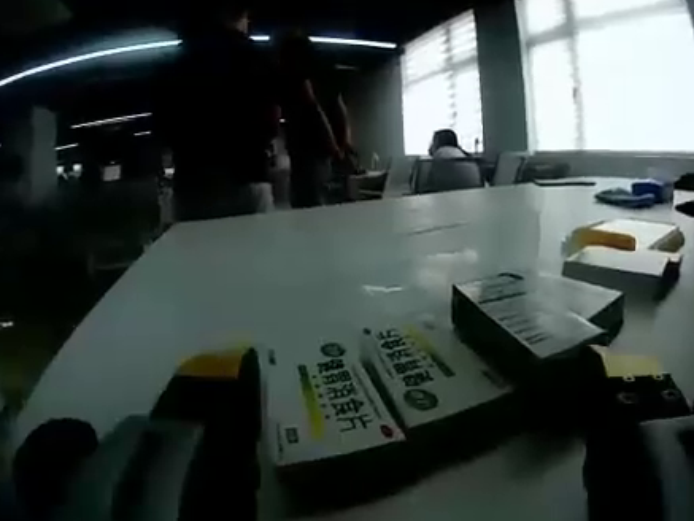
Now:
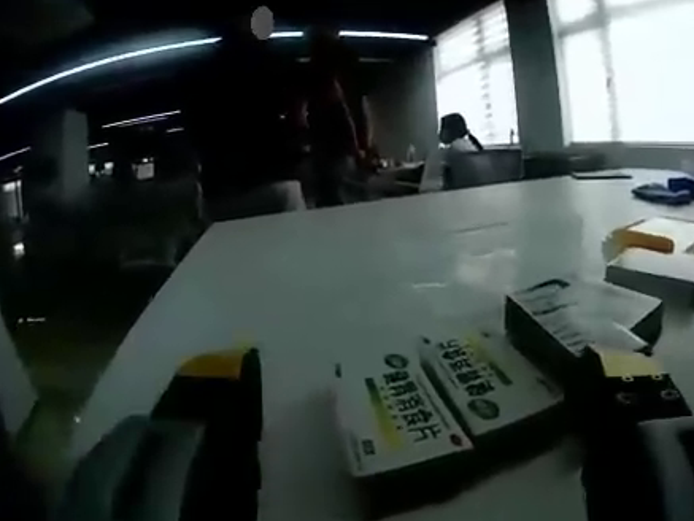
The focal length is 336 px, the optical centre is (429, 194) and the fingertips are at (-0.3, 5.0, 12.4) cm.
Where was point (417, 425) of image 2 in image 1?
[346, 415]
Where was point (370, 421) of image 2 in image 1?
[298, 410]
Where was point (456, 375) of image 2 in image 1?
[393, 365]
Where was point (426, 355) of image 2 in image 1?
[366, 345]
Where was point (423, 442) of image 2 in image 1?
[351, 432]
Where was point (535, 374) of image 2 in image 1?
[480, 365]
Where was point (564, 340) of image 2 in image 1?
[512, 329]
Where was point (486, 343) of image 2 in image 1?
[429, 335]
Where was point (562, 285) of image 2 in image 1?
[516, 278]
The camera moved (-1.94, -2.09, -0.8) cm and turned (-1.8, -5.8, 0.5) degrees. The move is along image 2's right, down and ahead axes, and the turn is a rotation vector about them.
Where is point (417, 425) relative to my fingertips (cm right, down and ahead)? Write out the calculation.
Match in image 1: (346, 415)
Lens distortion: too large to triangulate
Estimated depth ≈ 15.4 cm
Right of the camera ≈ -0.7 cm
Down from the camera ≈ 12.8 cm
From the fingertips = (right, down, depth) − fingertips = (-0.7, 12.8, 15.4) − (-0.3, 5.0, 12.4) = (-0.4, 7.8, 3.0) cm
Is that point where the fingertips would close? no
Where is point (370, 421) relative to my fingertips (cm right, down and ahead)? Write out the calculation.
Match in image 1: (298, 410)
Lens distortion: too large to triangulate
Estimated depth ≈ 15.7 cm
Right of the camera ≈ -3.3 cm
Down from the camera ≈ 12.9 cm
From the fingertips = (right, down, depth) − fingertips = (-3.3, 12.9, 15.7) − (-0.3, 5.0, 12.4) = (-3.0, 7.9, 3.3) cm
Is that point where the fingertips would close? no
